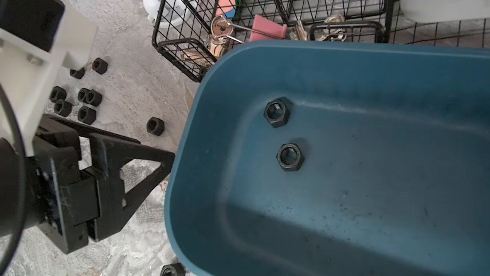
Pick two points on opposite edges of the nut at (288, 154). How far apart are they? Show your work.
Physical size ≈ 2.5 cm
Edges: (282, 145), (298, 169)
Apparent size = √((298 − 282)² + (169 − 145)²) = 29 px
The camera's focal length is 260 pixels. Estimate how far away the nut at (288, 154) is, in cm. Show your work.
Distance = focal length × physical size ÷ apparent size = 260 × 2.5 ÷ 29 = 22.4 cm
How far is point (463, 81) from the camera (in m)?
0.16
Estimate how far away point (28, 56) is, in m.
0.15
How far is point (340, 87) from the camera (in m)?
0.21
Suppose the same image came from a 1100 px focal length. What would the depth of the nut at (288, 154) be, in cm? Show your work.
Distance = focal length × physical size ÷ apparent size = 1100 × 2.5 ÷ 29 = 94.8 cm
